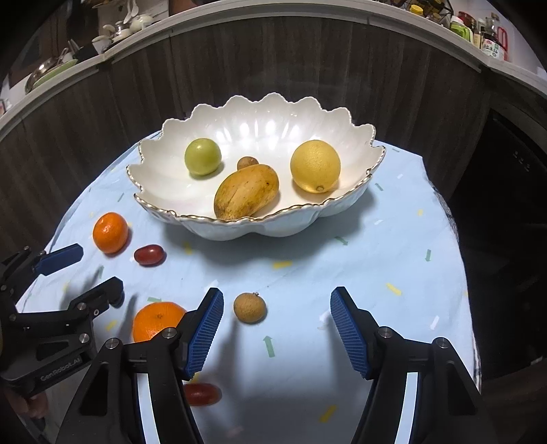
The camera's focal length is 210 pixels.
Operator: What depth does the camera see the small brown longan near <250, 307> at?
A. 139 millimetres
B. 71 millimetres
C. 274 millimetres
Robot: A. 139 millimetres
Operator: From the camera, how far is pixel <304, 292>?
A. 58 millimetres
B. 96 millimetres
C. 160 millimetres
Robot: C. 160 millimetres
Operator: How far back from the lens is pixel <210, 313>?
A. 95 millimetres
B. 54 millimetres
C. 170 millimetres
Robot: A. 95 millimetres
